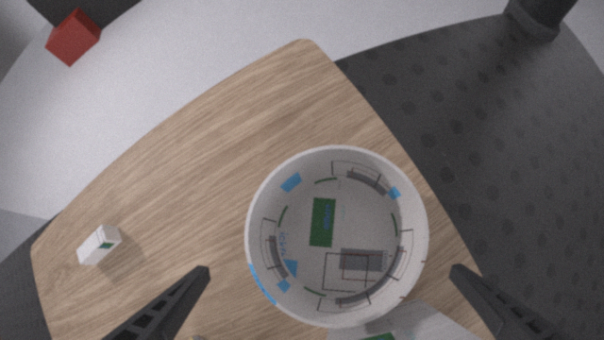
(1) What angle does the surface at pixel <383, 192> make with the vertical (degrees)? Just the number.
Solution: 5
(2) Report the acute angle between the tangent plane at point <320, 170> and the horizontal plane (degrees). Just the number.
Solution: 86
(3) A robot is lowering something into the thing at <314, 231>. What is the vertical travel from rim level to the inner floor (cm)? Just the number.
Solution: 6.0
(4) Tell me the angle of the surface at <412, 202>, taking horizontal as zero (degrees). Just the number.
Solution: 88
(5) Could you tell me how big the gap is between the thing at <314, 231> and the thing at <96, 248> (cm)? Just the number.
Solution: 16.6
